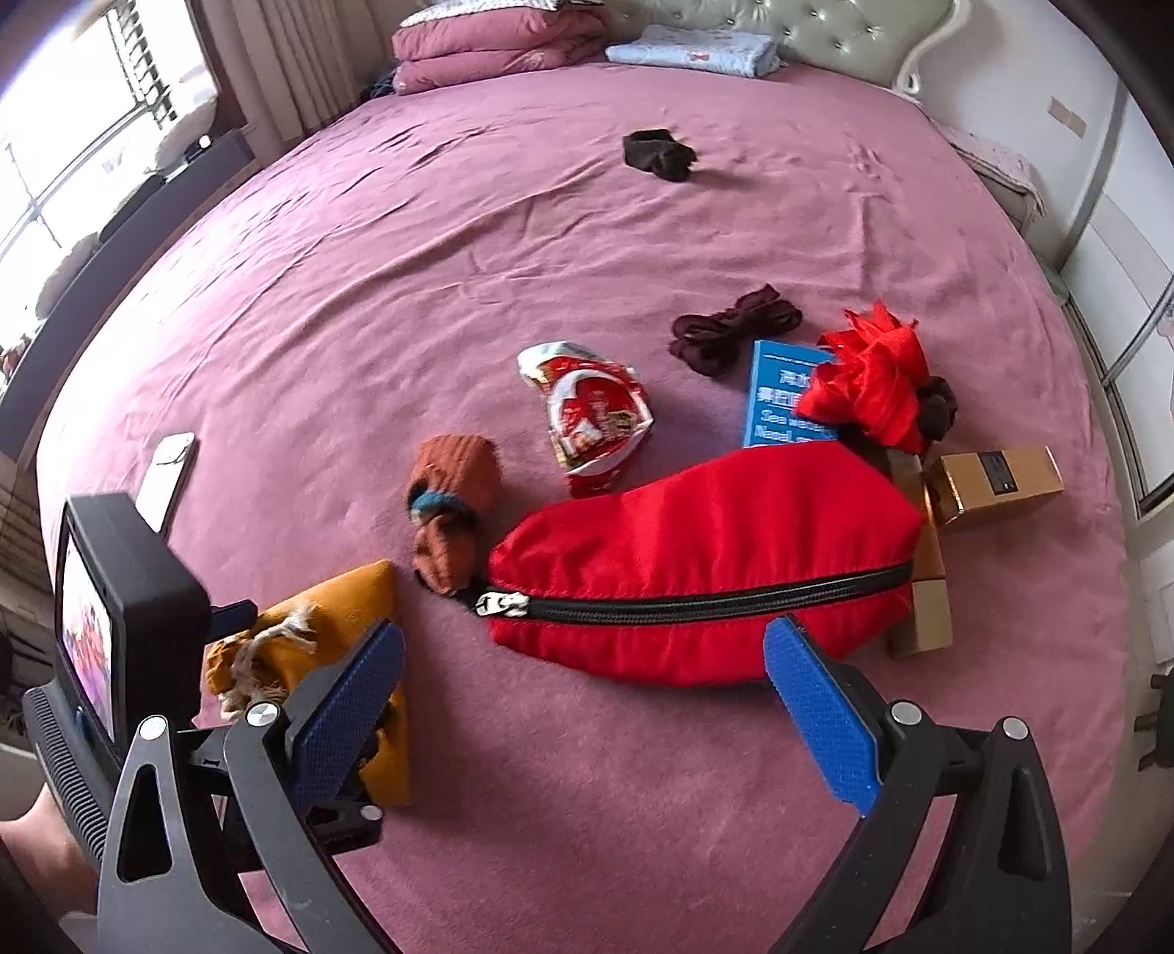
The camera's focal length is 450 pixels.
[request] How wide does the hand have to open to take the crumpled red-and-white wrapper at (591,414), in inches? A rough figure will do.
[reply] The crumpled red-and-white wrapper at (591,414) has a width of 2 inches.
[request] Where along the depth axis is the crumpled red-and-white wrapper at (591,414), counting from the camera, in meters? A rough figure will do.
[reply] From where the picture was taken, the crumpled red-and-white wrapper at (591,414) is about 0.24 meters away.
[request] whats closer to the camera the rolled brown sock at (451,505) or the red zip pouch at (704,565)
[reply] When the rolled brown sock at (451,505) and the red zip pouch at (704,565) are compared by distance to the camera, the closer is the red zip pouch.
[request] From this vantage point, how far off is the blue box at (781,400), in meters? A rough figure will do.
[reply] In this image, the depth of the blue box at (781,400) is roughly 0.20 meters.
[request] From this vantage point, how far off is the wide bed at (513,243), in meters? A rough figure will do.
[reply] The wide bed at (513,243) sits 0.37 meters from the camera.
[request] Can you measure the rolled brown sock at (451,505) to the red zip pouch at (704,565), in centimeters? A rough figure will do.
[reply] The real-world distance between the rolled brown sock at (451,505) and the red zip pouch at (704,565) is approximately 12 centimeters.
